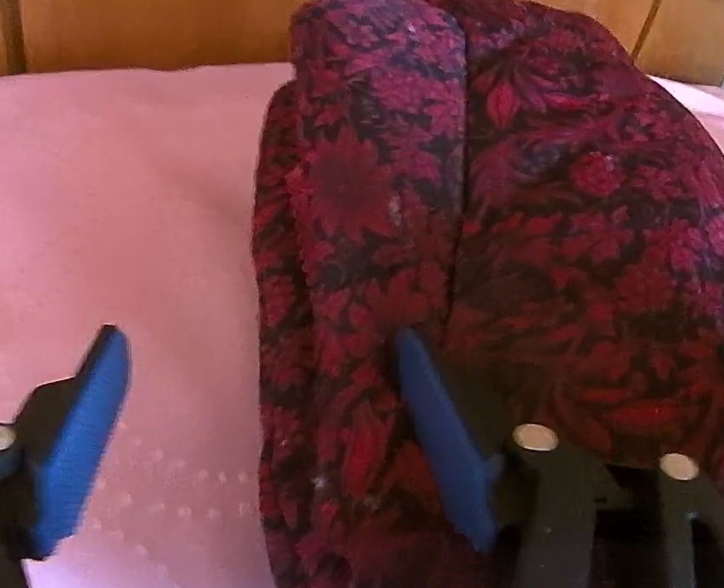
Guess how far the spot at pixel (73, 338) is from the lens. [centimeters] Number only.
20.1
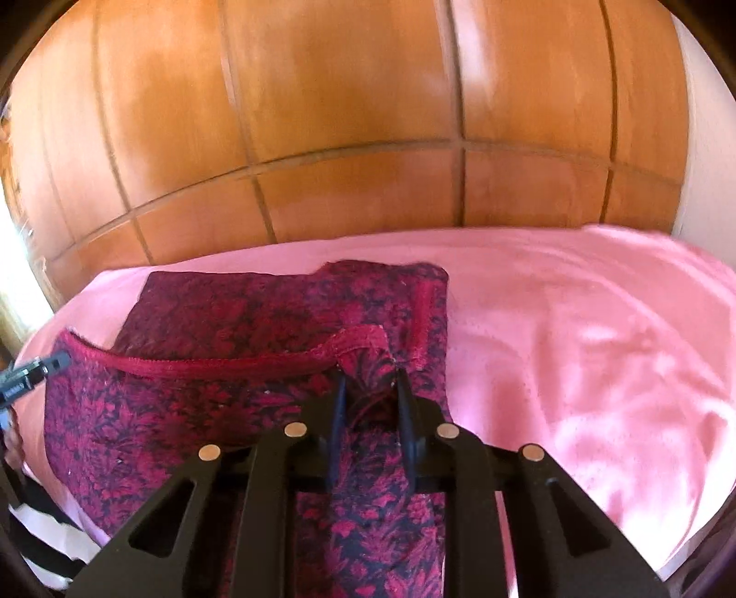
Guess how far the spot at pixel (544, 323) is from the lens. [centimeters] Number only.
25.5
